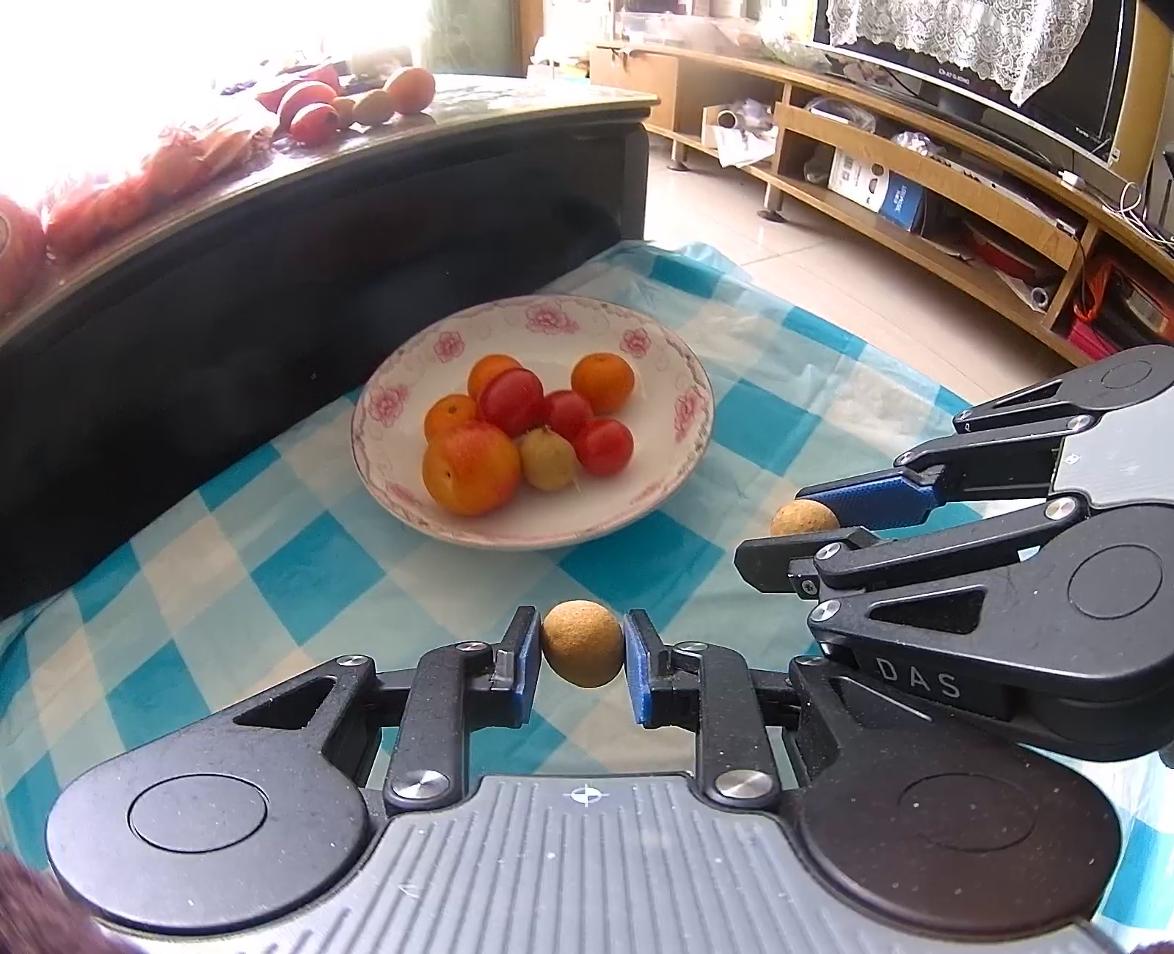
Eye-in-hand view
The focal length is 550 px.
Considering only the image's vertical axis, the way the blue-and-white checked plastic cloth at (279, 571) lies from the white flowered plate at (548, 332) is down.
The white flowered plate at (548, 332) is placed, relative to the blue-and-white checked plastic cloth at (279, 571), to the right in this shot.
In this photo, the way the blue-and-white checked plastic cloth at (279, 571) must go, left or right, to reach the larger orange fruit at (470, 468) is right.
